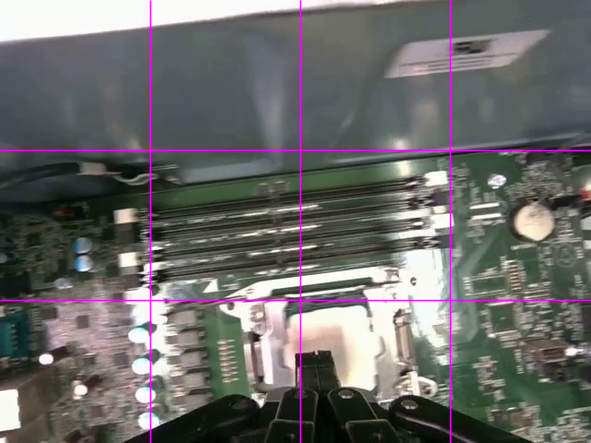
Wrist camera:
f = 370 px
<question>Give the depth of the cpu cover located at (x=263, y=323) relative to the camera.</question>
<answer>7.1 in</answer>
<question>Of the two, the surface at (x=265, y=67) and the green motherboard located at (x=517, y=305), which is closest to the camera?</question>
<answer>the surface at (x=265, y=67)</answer>
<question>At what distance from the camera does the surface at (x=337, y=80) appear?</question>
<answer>3.5 in</answer>
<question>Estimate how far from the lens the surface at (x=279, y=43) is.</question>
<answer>2.8 in</answer>
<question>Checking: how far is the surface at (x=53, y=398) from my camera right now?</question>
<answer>7.0 in</answer>
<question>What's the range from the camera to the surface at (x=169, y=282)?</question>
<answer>7.2 in</answer>
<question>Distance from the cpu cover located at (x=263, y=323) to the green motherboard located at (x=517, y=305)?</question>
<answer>5.2 in</answer>
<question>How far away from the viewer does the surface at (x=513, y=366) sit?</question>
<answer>7.5 in</answer>
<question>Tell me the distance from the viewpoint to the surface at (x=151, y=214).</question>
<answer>7.1 in</answer>
